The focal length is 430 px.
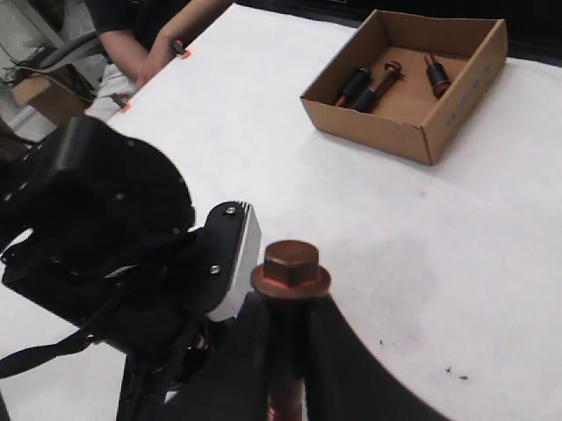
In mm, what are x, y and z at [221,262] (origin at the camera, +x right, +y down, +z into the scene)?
(-30, 35, 209)

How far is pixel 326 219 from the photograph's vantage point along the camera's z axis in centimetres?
40.4

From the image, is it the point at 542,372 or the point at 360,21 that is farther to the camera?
the point at 360,21

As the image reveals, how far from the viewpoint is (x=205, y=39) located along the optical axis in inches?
27.04

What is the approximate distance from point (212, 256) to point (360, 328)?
0.551 ft

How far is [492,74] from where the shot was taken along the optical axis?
41.1cm

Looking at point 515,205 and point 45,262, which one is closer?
point 45,262

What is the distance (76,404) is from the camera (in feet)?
1.29

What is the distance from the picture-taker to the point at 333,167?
0.44 m

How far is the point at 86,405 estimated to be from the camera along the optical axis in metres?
0.39

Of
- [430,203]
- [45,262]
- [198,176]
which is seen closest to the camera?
[45,262]

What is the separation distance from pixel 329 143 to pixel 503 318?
23.3 centimetres

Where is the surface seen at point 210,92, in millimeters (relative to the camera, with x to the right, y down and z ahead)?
(-101, -136, 596)

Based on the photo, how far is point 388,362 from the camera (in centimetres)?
7.8

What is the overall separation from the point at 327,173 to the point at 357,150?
0.04 m

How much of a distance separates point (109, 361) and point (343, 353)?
39.1cm

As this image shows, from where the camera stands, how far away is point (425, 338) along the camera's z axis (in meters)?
0.31
